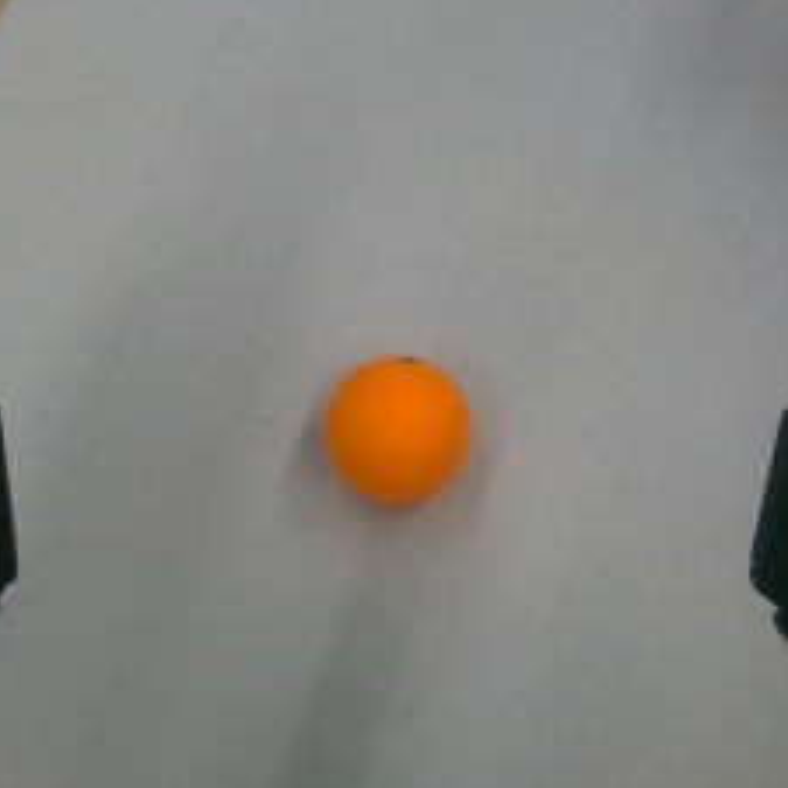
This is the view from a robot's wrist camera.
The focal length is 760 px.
The ball is roughly 1.6 inches across.
From the lens, the ball is about 7.8 inches away.
